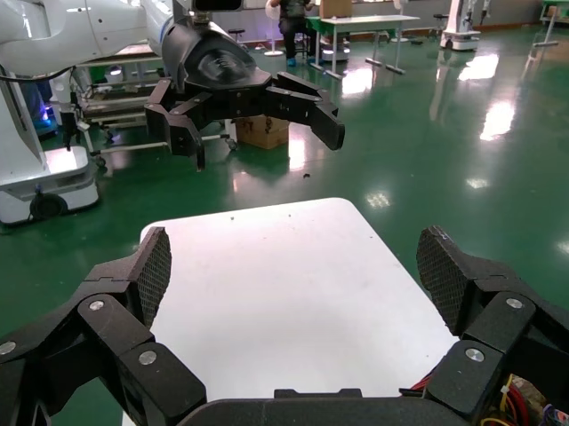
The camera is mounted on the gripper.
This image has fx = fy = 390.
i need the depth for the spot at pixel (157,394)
7.1 cm
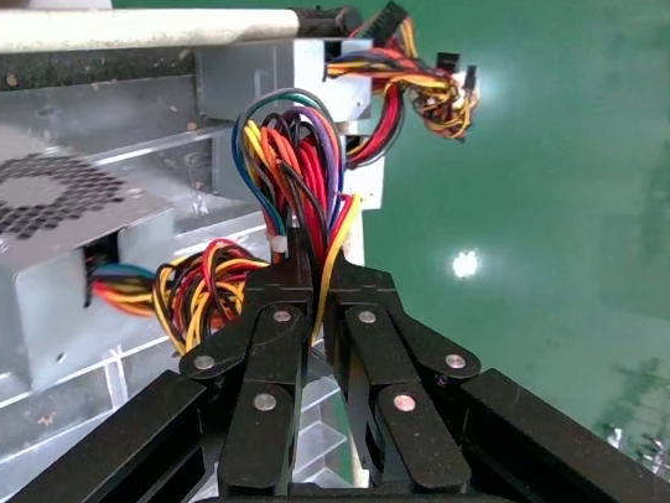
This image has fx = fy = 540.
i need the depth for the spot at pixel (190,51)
48.0 cm
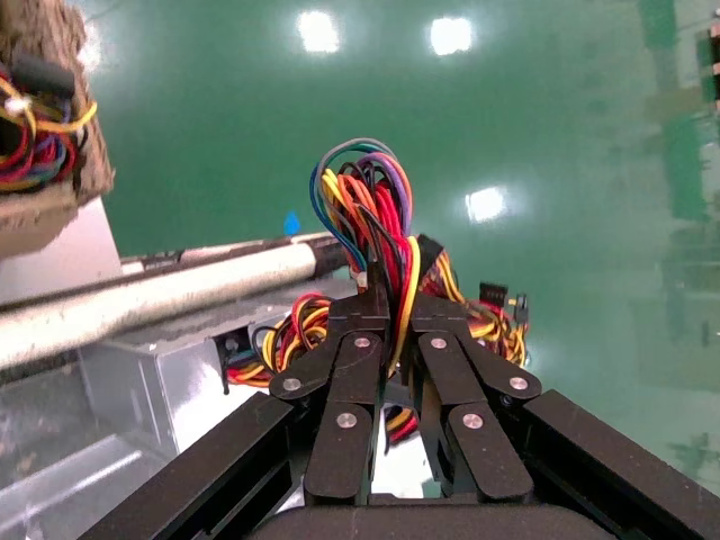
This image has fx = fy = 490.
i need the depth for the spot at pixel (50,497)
29.1 cm
